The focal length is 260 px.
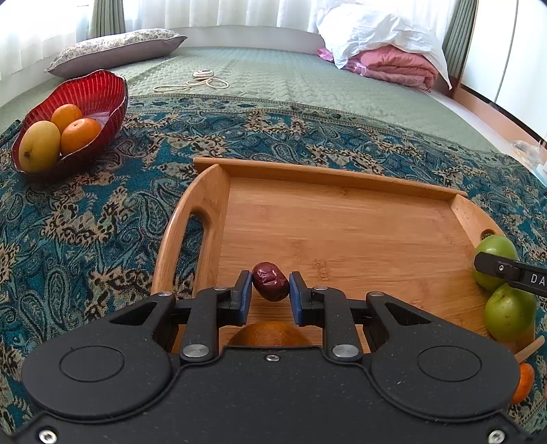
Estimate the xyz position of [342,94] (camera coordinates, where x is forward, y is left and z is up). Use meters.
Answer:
(0.689, -0.212, 0.364)

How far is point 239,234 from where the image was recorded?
22.0cm

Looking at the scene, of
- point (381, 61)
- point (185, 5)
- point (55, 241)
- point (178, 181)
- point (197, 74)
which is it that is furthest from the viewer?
point (185, 5)

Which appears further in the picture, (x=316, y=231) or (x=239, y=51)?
(x=239, y=51)

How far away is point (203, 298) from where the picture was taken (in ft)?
0.304

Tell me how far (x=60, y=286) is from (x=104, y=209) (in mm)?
95

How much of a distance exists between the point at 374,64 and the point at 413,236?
1.082m

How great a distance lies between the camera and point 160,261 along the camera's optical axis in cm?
15.1

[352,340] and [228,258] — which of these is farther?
[228,258]

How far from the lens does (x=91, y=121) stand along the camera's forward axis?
0.280 meters

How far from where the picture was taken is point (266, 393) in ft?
0.151

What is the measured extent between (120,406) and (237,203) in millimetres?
220

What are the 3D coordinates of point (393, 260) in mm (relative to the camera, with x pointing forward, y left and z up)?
(218, -114, -42)

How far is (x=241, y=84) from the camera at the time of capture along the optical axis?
2.040 feet

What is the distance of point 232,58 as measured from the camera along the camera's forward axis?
37.53 inches

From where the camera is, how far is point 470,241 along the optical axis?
0.819 feet

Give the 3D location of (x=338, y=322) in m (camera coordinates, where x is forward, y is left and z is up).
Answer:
(0.076, -0.022, -0.035)

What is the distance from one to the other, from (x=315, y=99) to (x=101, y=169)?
1.679 feet

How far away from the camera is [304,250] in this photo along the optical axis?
0.706 feet

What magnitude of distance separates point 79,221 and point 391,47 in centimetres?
139.9

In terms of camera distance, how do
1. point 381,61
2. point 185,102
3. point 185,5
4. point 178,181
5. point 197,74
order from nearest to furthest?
point 178,181 → point 185,102 → point 197,74 → point 381,61 → point 185,5

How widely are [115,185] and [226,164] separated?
0.134 m
